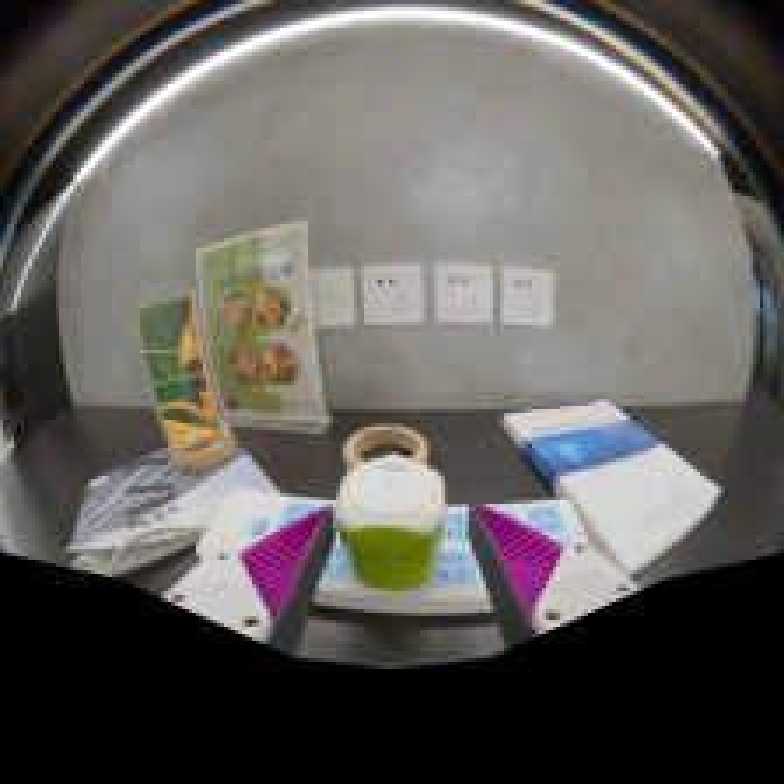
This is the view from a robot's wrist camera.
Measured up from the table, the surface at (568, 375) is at 6.1 cm.
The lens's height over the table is 22.4 cm.
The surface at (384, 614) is 0.0 cm above the table.
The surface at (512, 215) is 31.4 cm above the table.
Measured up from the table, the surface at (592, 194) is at 38.2 cm.
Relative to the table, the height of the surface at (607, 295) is 20.4 cm.
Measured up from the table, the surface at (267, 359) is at 11.0 cm.
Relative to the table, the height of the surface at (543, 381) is 5.1 cm.
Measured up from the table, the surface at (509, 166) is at 40.1 cm.
